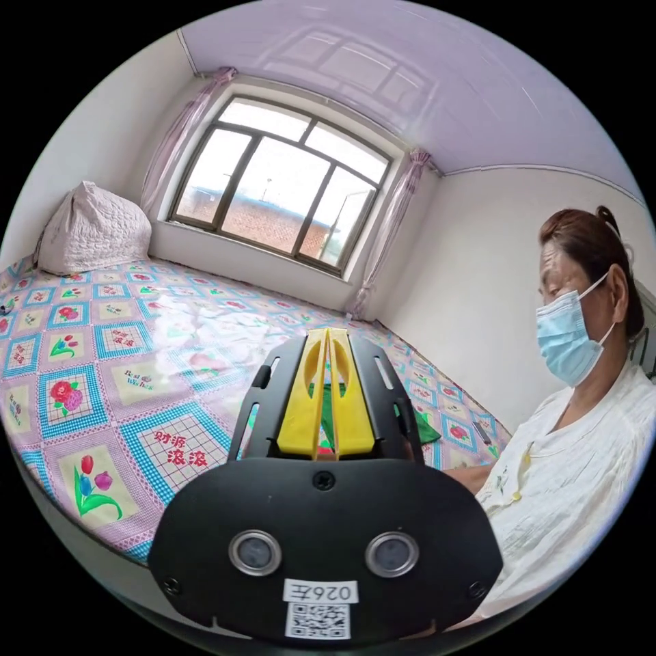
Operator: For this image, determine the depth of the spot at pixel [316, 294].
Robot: About 257.3 centimeters from the camera.
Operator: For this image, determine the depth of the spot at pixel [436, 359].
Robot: About 197.1 centimeters from the camera.
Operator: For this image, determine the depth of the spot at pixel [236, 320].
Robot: About 123.9 centimeters from the camera.
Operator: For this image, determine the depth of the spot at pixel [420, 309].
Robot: About 227.0 centimeters from the camera.
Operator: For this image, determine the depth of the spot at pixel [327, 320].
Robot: About 208.4 centimeters from the camera.
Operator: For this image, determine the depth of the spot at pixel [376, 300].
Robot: About 276.0 centimeters from the camera.
